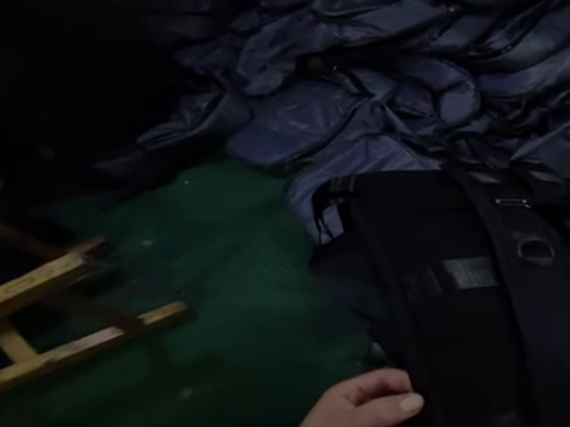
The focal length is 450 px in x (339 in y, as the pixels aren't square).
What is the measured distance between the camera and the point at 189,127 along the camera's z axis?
1.220 metres

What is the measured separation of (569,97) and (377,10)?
52.9 centimetres

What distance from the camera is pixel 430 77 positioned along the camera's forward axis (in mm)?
1039

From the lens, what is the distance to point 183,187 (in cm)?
124.9

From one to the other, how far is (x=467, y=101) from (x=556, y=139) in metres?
0.261

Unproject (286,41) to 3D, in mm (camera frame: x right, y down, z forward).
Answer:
(9, -597, 1247)

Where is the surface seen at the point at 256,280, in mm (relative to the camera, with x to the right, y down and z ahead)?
(-50, 187, 1031)

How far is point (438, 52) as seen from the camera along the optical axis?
997 millimetres

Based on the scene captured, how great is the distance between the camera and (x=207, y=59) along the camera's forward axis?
1422 mm

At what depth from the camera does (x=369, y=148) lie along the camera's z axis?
1.006 metres

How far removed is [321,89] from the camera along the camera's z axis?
3.983 ft

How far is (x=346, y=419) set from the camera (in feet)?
0.968

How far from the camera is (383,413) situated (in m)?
0.281

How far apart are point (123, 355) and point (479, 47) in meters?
1.076

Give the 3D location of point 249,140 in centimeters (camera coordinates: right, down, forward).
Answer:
(-7.5, -24.2, 121.9)
